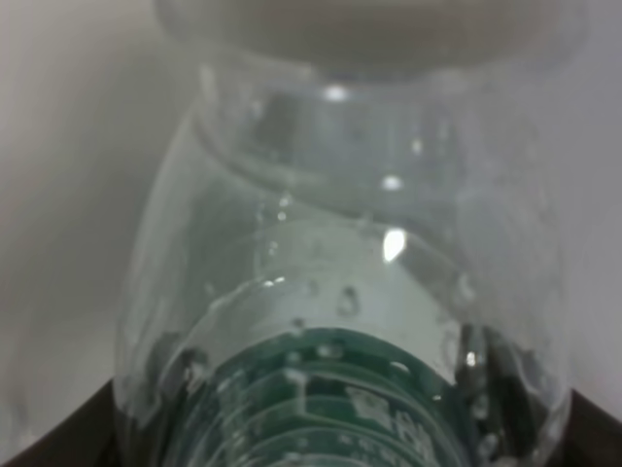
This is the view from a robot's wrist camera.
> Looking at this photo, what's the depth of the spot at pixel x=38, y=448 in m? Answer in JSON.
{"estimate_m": 0.077}
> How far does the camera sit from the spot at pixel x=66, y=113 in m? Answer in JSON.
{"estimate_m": 0.280}
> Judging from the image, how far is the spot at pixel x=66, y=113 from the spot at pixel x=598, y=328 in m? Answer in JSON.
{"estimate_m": 0.283}
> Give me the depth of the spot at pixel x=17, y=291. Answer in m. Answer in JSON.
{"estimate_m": 0.243}
